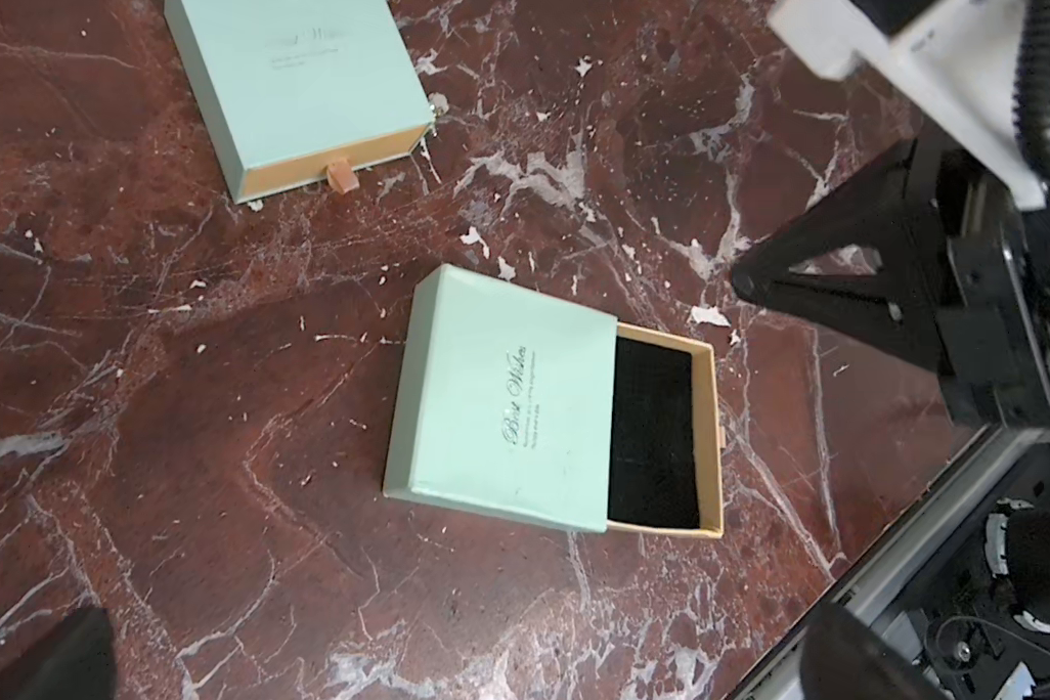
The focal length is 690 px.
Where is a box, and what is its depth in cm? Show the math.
Position in the image: (554, 411)
Edge pixels: (547, 525), (587, 308)
Size in the image = √((587 - 547)² + (525 - 308)²) = 221 px
True size ≈ 9.2 cm
Distance = focal length · true size / size in the image = 690 · 9.2 / 221 = 28.7 cm
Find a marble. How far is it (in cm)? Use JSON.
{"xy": [7, 381], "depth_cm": 25.2}
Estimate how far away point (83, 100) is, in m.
0.293
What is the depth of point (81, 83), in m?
0.295
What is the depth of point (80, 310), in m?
0.269
